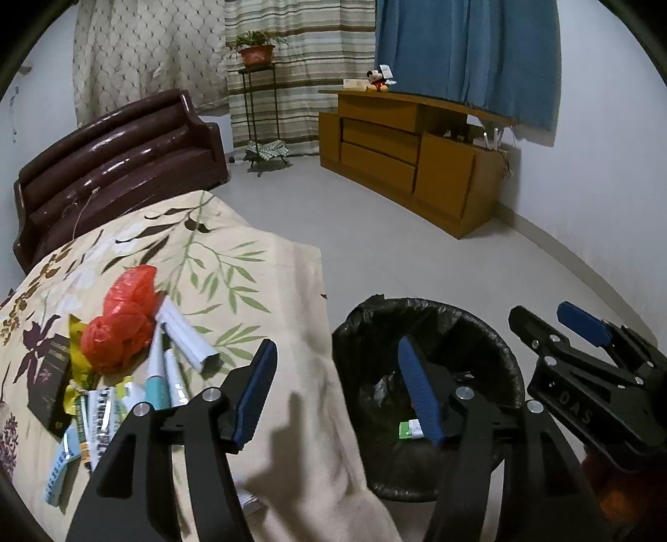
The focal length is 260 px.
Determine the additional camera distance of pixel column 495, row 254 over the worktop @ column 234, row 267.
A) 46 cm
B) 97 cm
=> B)
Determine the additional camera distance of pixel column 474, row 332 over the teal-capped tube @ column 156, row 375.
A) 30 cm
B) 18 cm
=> B)
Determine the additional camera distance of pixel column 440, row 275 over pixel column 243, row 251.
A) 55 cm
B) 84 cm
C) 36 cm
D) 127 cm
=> B)
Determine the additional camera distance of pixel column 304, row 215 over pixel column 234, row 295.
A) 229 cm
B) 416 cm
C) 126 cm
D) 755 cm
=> C)
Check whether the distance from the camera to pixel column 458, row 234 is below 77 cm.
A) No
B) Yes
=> A)
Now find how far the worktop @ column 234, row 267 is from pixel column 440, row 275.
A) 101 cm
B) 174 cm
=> A)
